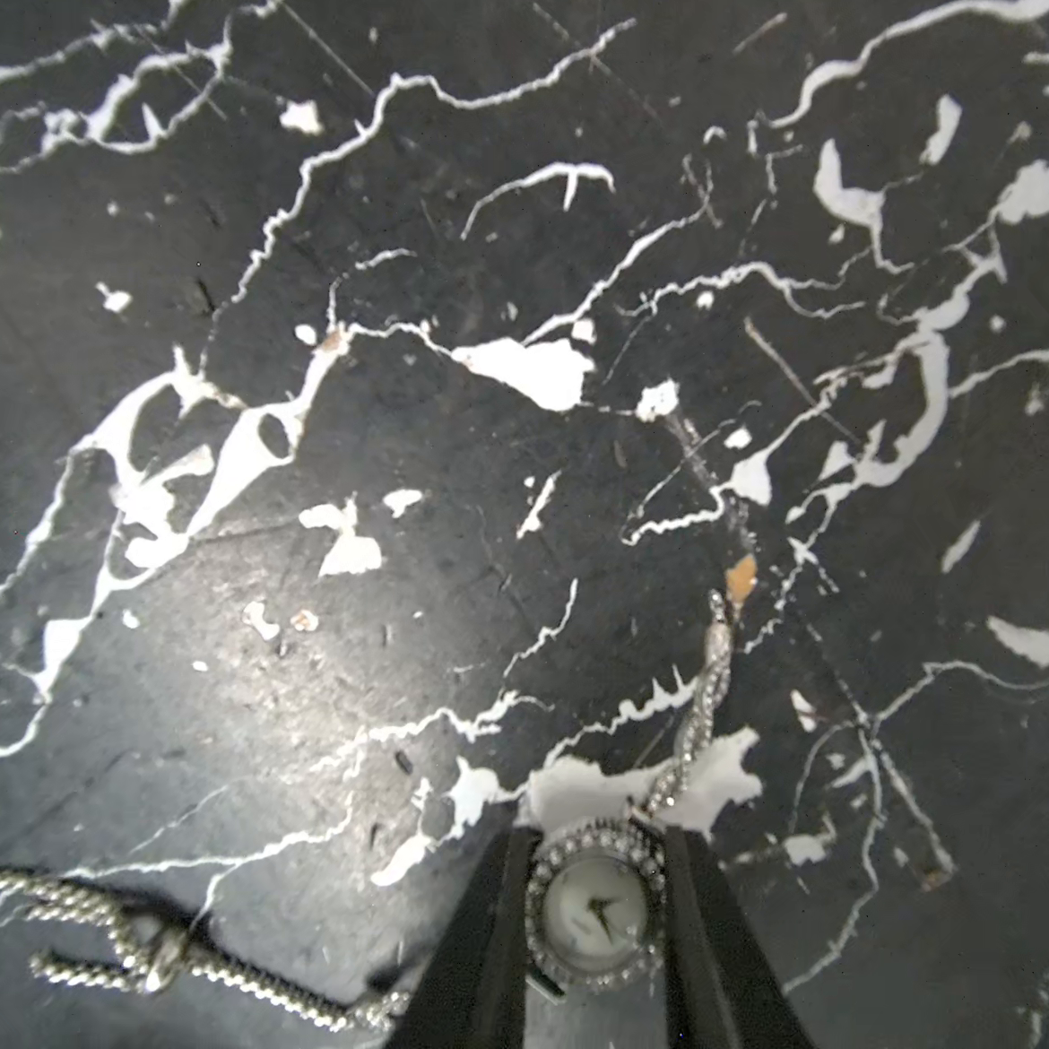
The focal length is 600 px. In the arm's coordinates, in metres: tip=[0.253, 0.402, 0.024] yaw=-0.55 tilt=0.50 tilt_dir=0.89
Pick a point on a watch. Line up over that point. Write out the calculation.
Watch: at (593, 908)
Spot straight below the gripper: (635, 865)
Gap right in the image ≈ -0.006 m
Gap up in the image ≈ -0.003 m
Image right, in the arm's axes = (cos(yaw), sin(yaw)) = (cos(-0.55), sin(-0.55)) = (0.853, -0.523)
Image up, in the arm's axes = (-sin(yaw), cos(yaw)) = (0.523, 0.853)
Move = gap right × image right + gap up × image up = -0.006 × (0.853, -0.523) + (-0.003) × (0.523, 0.853) = (-0.007, 0.001) m
New position = tip + move = (0.253, 0.402) + (-0.007, 0.001) = (0.246, 0.403) m
Distance to move = √((-0.007)² + 0.001²) = 0.007 m
Already lined up (within 0.02 m)? 0.007 < 0.02, so yes
